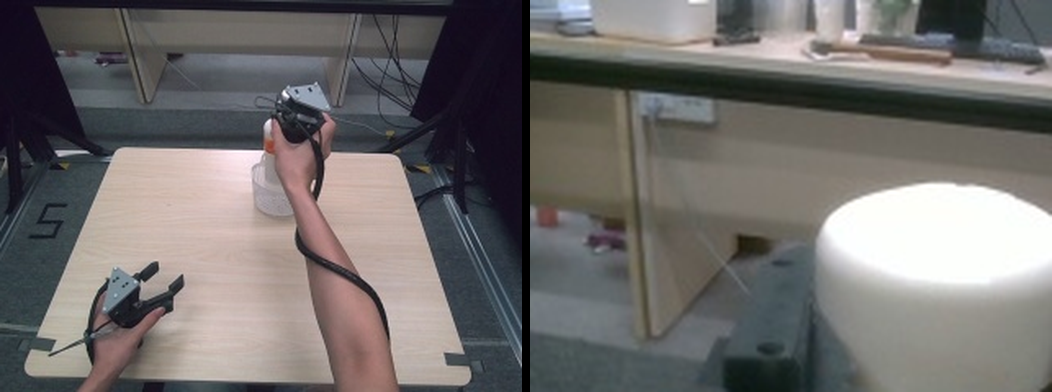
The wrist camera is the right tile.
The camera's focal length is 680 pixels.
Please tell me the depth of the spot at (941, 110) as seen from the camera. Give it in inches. 35.2 in.
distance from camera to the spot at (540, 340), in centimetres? 175.2 cm.
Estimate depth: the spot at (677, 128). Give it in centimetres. 153.5 cm.
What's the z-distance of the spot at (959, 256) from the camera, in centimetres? 7.8 cm.
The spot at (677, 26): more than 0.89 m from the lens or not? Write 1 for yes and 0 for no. 1
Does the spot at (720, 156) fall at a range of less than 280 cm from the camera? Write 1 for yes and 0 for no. 1
